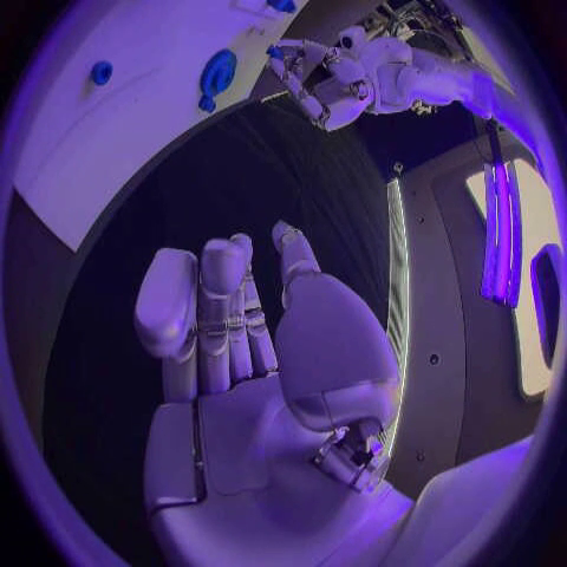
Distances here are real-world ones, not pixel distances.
The straight-line distance between the point at (392, 178) and the point at (366, 239) is 183.0 centimetres.
The depth of the point at (337, 194) is 111.3 centimetres.
From the camera's viewpoint, the farther of the point at (327, 222) and the point at (366, 239) is the point at (366, 239).
Of the two, the point at (392, 178) and the point at (366, 180), the one nearest the camera is the point at (366, 180).
